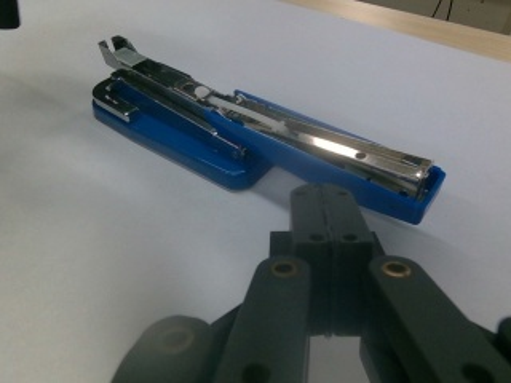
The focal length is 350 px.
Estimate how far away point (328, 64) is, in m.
0.263
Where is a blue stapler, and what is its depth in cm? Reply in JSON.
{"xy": [229, 134], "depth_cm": 17.4}
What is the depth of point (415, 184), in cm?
12.6
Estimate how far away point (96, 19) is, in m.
0.336
